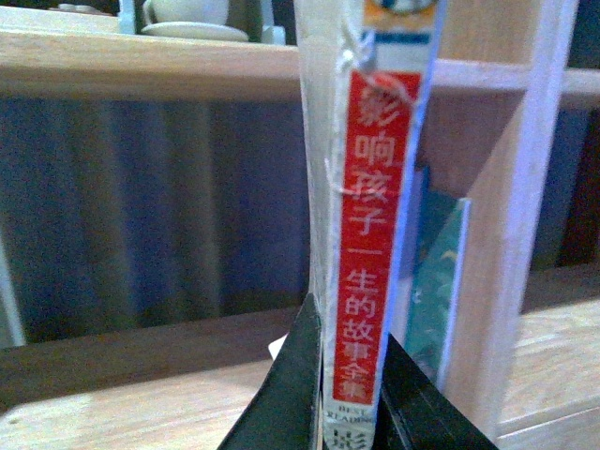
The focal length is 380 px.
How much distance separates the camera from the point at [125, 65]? 20.4 cm
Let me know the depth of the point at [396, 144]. 5.2 cm
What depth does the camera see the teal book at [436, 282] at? 34.5 cm
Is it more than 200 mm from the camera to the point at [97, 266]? Yes
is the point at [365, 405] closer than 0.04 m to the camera No
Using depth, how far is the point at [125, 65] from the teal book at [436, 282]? 29.8 cm
